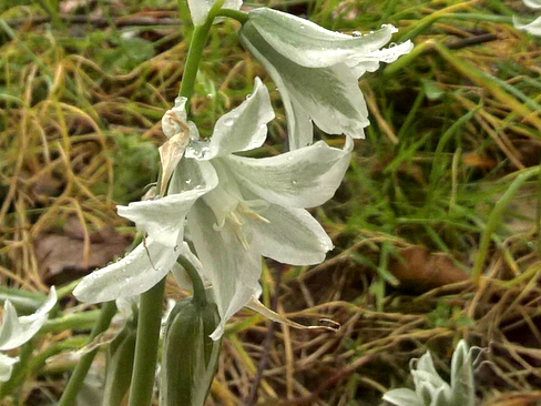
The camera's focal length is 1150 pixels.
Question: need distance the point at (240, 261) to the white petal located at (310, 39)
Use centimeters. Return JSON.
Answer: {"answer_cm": 3.8}

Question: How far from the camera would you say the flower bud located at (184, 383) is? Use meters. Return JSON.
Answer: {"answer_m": 0.193}

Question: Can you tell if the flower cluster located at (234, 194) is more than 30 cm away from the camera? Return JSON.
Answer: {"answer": false}

